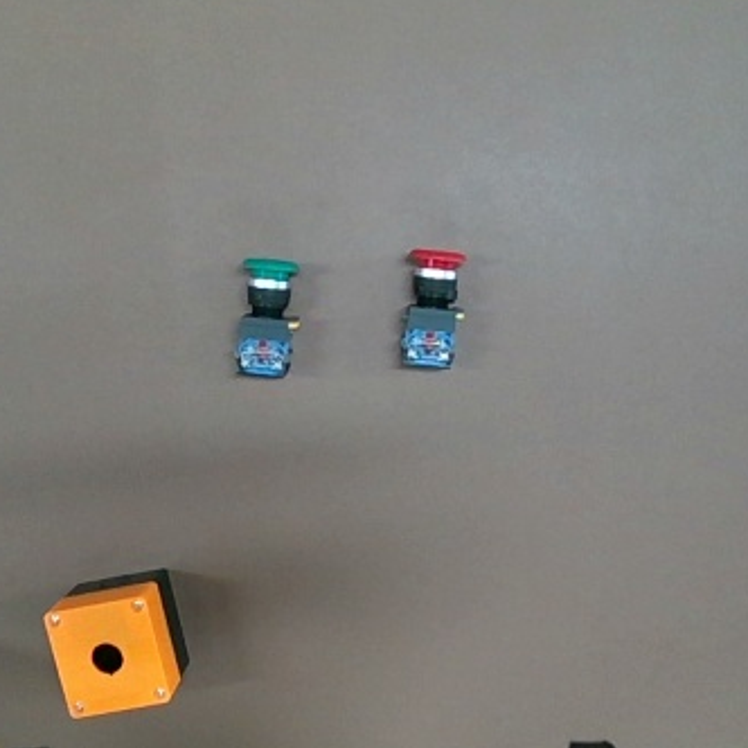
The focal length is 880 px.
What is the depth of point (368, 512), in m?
0.634
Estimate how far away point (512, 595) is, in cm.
64.3
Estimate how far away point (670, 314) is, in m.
0.605
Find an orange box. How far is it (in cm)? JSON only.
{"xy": [118, 636], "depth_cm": 58.8}
